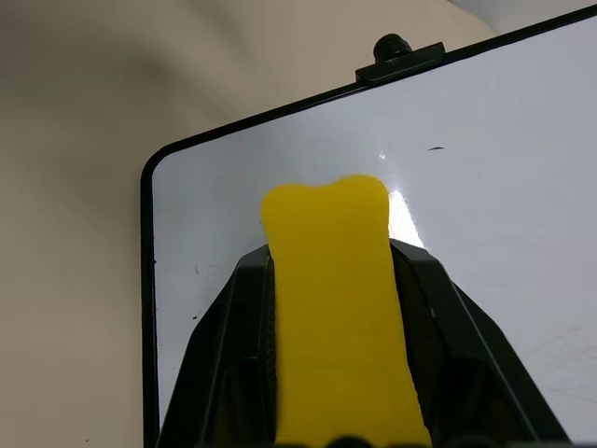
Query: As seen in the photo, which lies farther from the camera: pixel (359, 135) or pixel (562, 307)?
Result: pixel (359, 135)
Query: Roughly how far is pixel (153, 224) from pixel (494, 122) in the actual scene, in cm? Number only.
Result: 11.4
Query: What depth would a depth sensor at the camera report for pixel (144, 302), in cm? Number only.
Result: 11.1
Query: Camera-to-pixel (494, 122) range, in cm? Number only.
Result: 11.4
